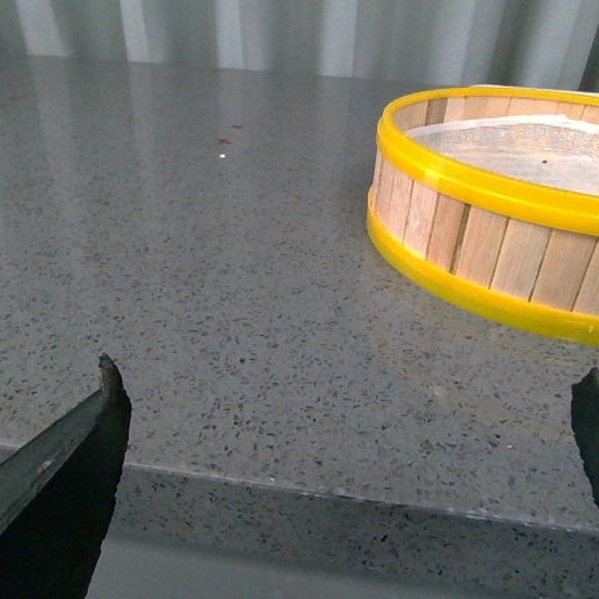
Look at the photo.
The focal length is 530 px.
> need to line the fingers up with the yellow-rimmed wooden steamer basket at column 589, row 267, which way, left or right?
Right.
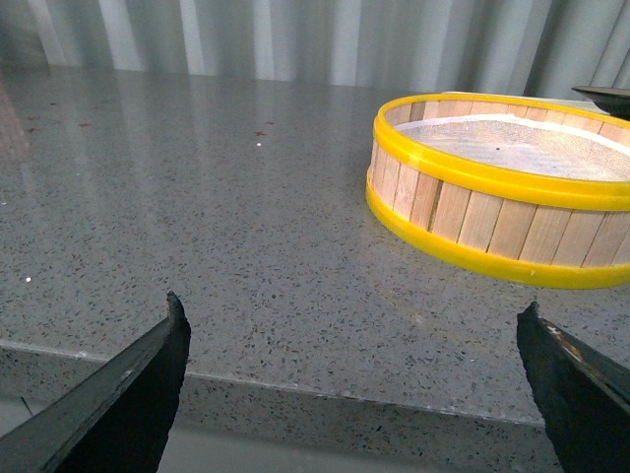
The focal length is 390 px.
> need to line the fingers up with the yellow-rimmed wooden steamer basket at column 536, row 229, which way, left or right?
Right.
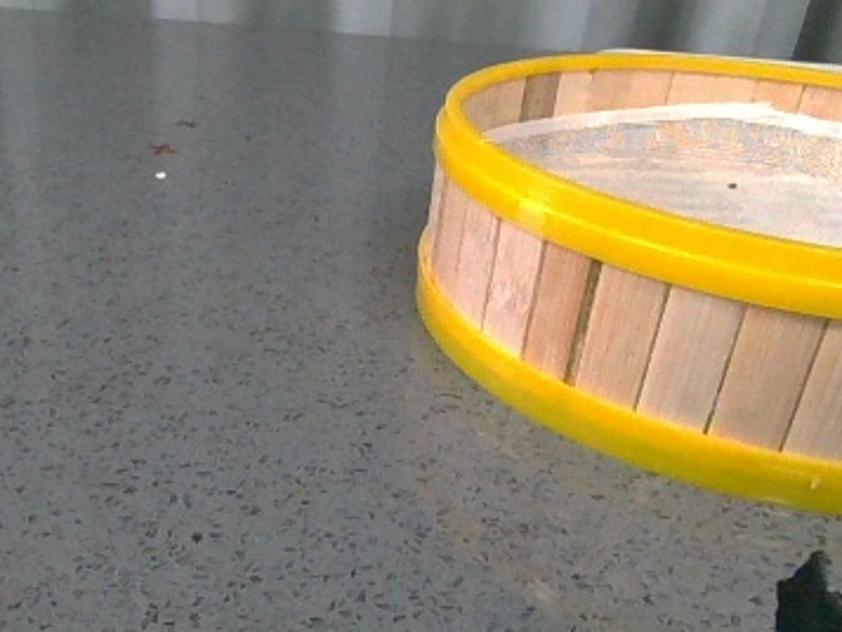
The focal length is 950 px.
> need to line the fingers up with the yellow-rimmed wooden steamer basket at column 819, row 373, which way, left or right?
Right.
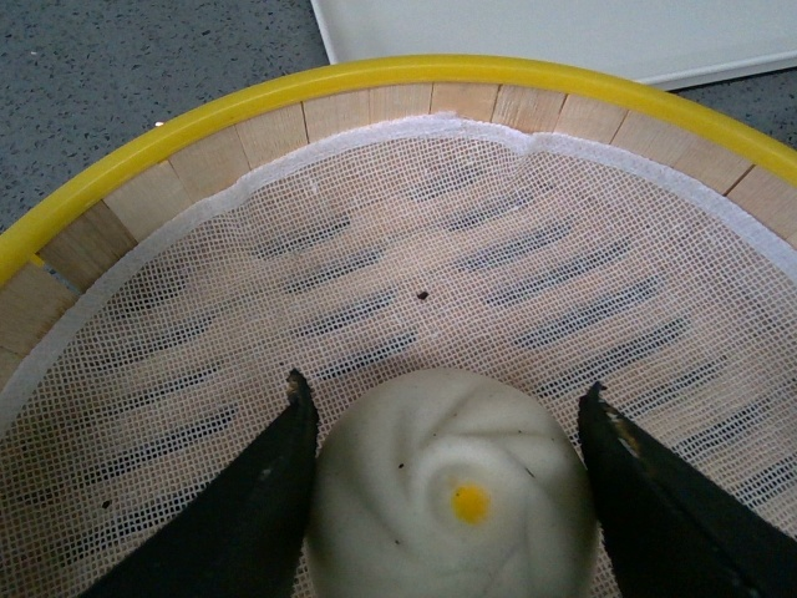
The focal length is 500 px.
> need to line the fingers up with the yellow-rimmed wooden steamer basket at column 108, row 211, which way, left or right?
Left.
